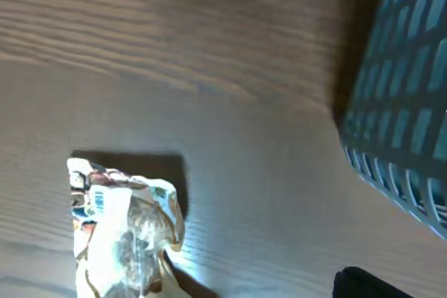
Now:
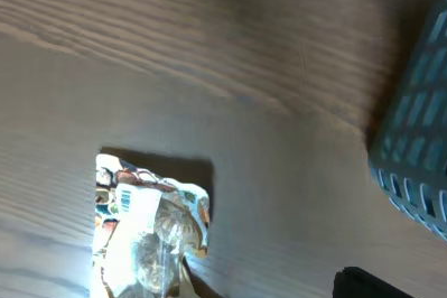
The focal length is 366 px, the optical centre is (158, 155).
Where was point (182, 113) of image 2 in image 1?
[147, 110]
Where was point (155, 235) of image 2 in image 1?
[130, 233]
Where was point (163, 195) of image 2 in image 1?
[133, 193]
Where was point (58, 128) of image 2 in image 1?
[29, 137]
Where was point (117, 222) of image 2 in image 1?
[94, 223]
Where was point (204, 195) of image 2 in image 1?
[173, 189]
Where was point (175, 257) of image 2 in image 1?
[152, 252]
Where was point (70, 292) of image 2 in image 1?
[58, 296]
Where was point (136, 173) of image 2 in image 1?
[106, 173]
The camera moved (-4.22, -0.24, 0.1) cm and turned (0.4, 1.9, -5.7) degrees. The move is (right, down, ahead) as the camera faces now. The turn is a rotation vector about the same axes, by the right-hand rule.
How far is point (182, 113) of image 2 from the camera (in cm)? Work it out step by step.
Match in image 1: (147, 110)
Lens distortion: small
With the camera's turn undone = (147, 110) rotated by (-0.4, -1.9, 5.7) degrees = (139, 111)
Shift in x = 139 − 182 = -43 px
Pixels from centre = 139 − 158 = -19 px
Depth = (focal length × move right − pixels from centre × move ahead) ÷ shift = (366 × (-4.22) − (-19) × 0.1) ÷ (-43) = (-1544.52 − (-1.9)) ÷ (-43) = -1542.62 ÷ (-43) = 35.9 cm
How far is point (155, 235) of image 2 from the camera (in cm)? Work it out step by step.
Match in image 1: (130, 233)
Lens distortion: small
With the camera's turn undone = (130, 233) rotated by (-0.4, -1.9, 5.7) degrees = (110, 232)
Shift in x = 110 − 155 = -45 px
Pixels from centre = 110 − 158 = -48 px
Depth = (focal length × move right − pixels from centre × move ahead) ÷ shift = (366 × (-4.22) − (-48) × 0.1) ÷ (-45) = (-1544.52 − (-4.8)) ÷ (-45) = -1539.72 ÷ (-45) = 34.2 cm
